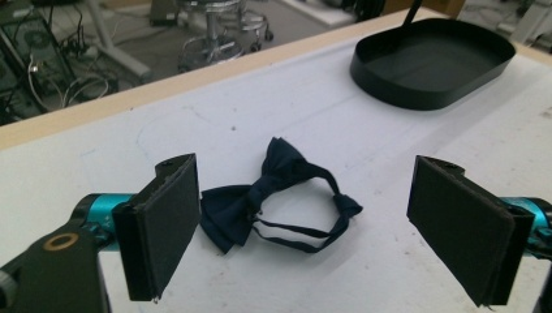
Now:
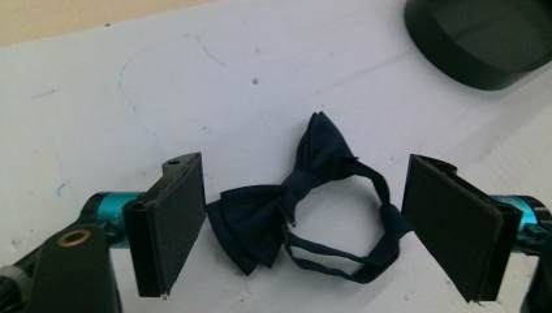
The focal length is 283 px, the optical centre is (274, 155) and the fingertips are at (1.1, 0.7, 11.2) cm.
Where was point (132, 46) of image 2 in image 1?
[146, 118]
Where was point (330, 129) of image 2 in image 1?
[286, 146]
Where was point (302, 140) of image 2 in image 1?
[266, 157]
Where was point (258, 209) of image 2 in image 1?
[231, 202]
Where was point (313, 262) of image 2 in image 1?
[277, 237]
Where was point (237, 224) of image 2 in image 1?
[215, 215]
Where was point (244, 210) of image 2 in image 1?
[220, 204]
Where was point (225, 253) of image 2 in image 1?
[208, 238]
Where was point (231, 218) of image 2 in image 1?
[210, 210]
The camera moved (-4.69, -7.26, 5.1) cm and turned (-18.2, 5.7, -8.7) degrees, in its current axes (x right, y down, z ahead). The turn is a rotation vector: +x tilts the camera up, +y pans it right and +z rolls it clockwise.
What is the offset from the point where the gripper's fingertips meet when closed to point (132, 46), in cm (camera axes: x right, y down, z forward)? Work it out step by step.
In image 1: (146, 118)
Lens distortion: small
With the camera's turn undone = (146, 118) rotated by (18.2, -5.7, 8.7) degrees = (109, -12)
Disparity in y = -12 − 46 = -58 px
Pixels from centre = -12 − 155 = -167 px
Depth = (focal length × move down − pixels from centre × move ahead) ÷ disparity = (283 × (-7.26) − (-167) × 5.1) ÷ (-58) = (-2054.58 − (-851.7)) ÷ (-58) = -1202.88 ÷ (-58) = 20.7 cm
Right of the camera ≈ -10.5 cm
Down from the camera ≈ -8.1 cm
Offset = (right, down, depth) − fingertips = (-10.5, -8.1, 20.7) − (1.1, 0.7, 11.2) = (-11.6, -8.8, 9.5) cm
Is that point where the fingertips would close? no
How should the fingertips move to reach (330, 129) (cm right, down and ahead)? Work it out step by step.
In image 1: (286, 146)
Lens distortion: small
With the camera's turn undone = (286, 146) rotated by (18.2, -5.7, 8.7) degrees = (266, 52)
Disparity in y = 52 − 129 = -77 px
Pixels from centre = 52 − 155 = -103 px
Depth = (focal length × move down − pixels from centre × move ahead) ÷ disparity = (283 × (-7.26) − (-103) × 5.1) ÷ (-77) = (-2054.58 − (-525.3)) ÷ (-77) = -1529.28 ÷ (-77) = 19.9 cm
Right of the camera = (x − centre x) × depth ÷ focal length = (330 − 274) × 19.9 ÷ 283 = 3.9 cm
Down from the camera = (y − centre y) × depth ÷ focal length = (129 − 155) × 19.9 ÷ 283 = -1.8 cm
Offset = (right, down, depth) − fingertips = (3.9, -1.8, 19.9) − (1.1, 0.7, 11.2) = (2.8, -2.5, 8.7) cm
Is that point where the fingertips would close? no
